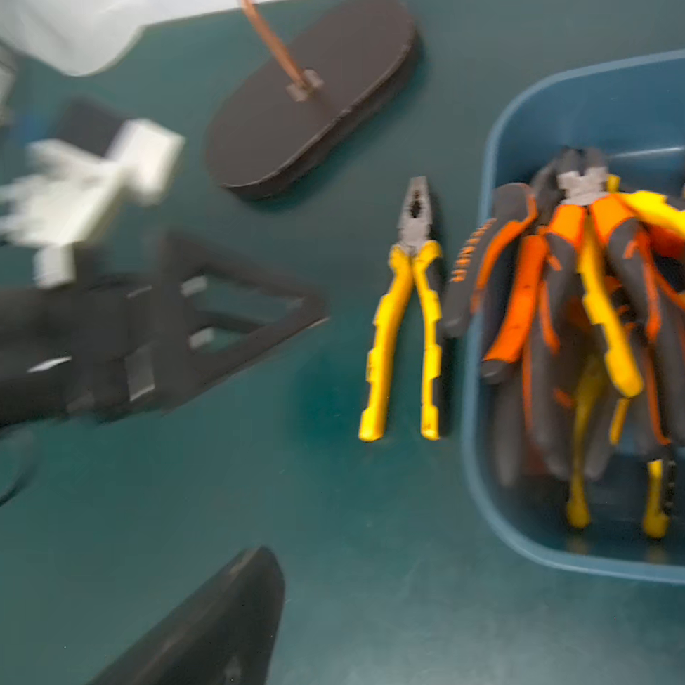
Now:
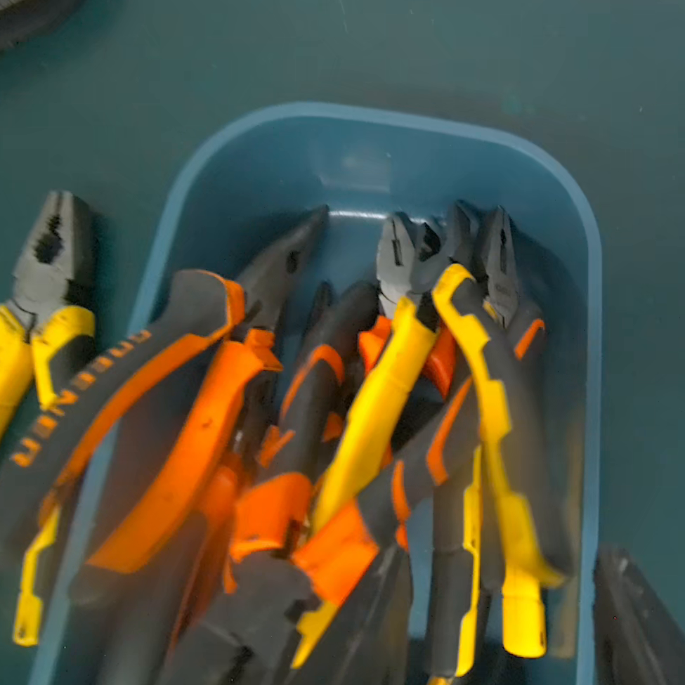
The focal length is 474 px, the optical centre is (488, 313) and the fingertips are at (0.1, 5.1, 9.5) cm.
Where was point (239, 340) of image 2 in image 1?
[533, 233]
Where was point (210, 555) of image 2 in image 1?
[543, 359]
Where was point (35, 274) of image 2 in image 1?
[410, 225]
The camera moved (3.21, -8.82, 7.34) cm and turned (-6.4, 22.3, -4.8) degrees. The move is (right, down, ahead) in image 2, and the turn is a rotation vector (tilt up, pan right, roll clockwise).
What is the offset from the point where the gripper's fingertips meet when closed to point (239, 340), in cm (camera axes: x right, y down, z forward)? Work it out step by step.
Match in image 1: (533, 233)
Lens distortion: small
Without the rotation = (533, 233) rotated by (6.4, -22.3, 4.8) degrees = (352, 169)
Shift in y = 169 - 340 = -171 px
Pixels from centre = 169 - 313 = -144 px
Depth = (focal length * move down - pixels from centre * move ahead) / shift = (474 * (-8.82) - (-144) * 7.34) / (-171) = (-4180.68 - (-1056.96)) / (-171) = -3123.72 / (-171) = 18.3 cm
Right of the camera = (x - centre x) * depth / focal length = (239 - 488) * 18.3 / 474 = -9.6 cm
Down from the camera = (y - centre y) * depth / focal length = (340 - 313) * 18.3 / 474 = 1.0 cm
Offset = (right, down, depth) - fingertips = (-9.6, 1.0, 18.3) - (0.1, 5.1, 9.5) = (-9.7, -4.1, 8.8) cm
If I closed now, would that point be between the fingertips? no
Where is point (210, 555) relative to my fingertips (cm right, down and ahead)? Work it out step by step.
Match in image 1: (543, 359)
Lens distortion: small
Without the rotation = (543, 359) rotated by (6.4, -22.3, 4.8) degrees = (353, 303)
Shift in y = 303 - 555 = -252 px
Pixels from centre = 303 - 313 = -10 px
Depth = (focal length * move down - pixels from centre * move ahead) / shift = (474 * (-8.82) - (-10) * 7.34) / (-252) = (-4180.68 - (-73.4)) / (-252) = -4107.28 / (-252) = 16.3 cm
Right of the camera ≈ -9.6 cm
Down from the camera ≈ 7.8 cm
Offset = (right, down, depth) - fingertips = (-9.6, 7.8, 16.3) - (0.1, 5.1, 9.5) = (-9.7, 2.7, 6.8) cm
If I closed now, would that point be between the fingertips? no
